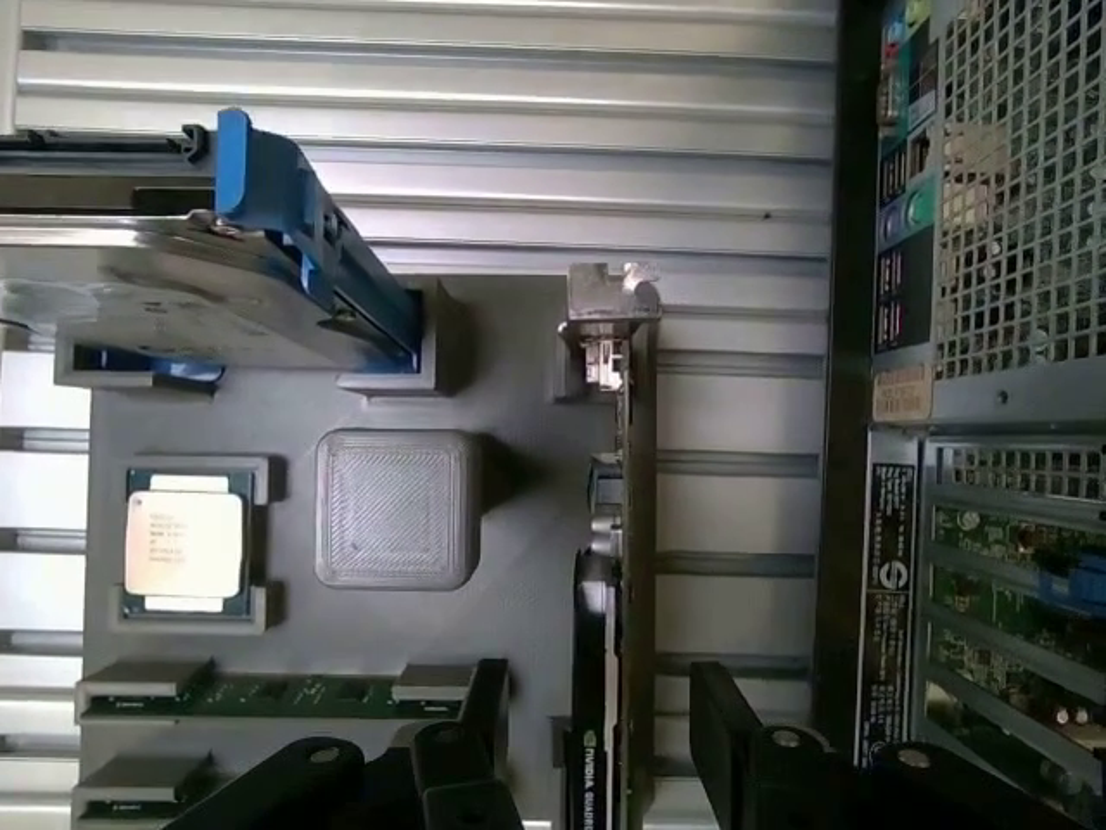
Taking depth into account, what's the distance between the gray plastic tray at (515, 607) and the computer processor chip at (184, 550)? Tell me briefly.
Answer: Somewhere around 0.121 m.
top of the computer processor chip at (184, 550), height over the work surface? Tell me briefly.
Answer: Its top is 0.024 m up.
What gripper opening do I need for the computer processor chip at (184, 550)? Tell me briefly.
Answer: Approximately 0.043 m.
